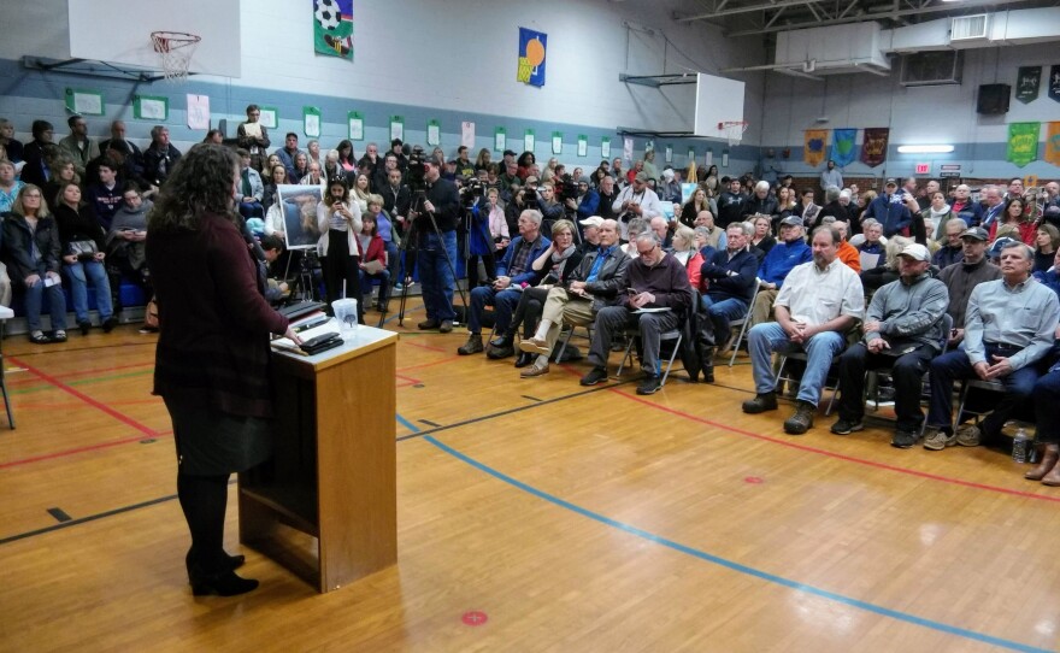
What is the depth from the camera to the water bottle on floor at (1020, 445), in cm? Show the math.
Opposite edges: (1021, 427), (1019, 463)
Actual span across the view ≈ 20.0 cm
Span in the image = √((1021 − 1019)² + (463 − 427)²) = 36 px
Focal length ≈ 800 px
Distance from the camera = focal length × actual span / span in the image = 800 × 20.0 / 36 = 444.4 cm
